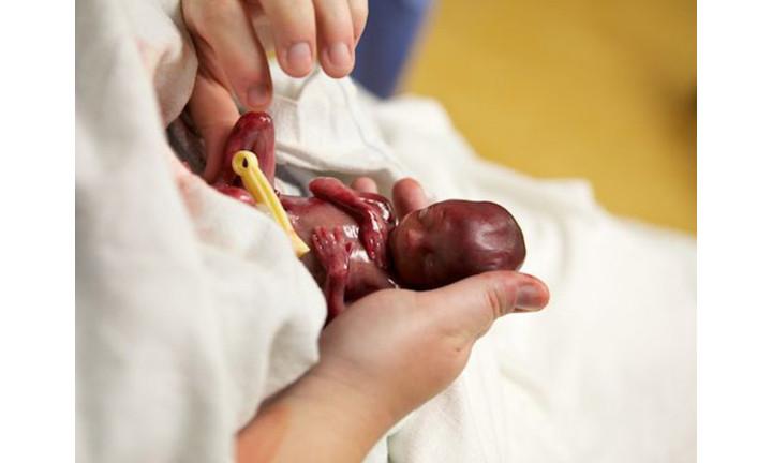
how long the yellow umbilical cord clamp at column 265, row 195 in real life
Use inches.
1.9 inches

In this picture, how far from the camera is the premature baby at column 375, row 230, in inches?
19.7 inches

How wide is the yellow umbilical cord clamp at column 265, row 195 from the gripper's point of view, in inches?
0.3 inches

